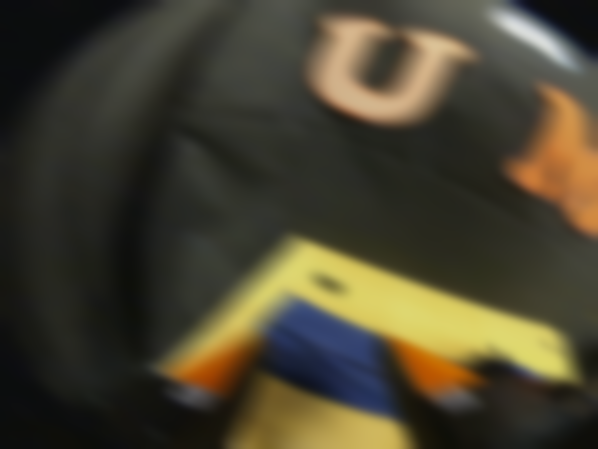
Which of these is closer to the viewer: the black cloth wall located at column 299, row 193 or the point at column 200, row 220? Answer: the black cloth wall located at column 299, row 193
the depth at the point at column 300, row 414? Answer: roughly 22.2 centimeters
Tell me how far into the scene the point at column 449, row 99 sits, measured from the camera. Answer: roughly 30.3 centimeters
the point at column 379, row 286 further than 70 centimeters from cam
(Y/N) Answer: N
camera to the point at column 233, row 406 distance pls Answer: roughly 6.7 centimeters
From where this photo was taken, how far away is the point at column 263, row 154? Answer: roughly 51.8 centimeters
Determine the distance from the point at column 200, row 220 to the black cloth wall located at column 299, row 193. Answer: roughly 31.3 centimeters
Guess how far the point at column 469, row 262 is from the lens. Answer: roughly 45.8 centimeters
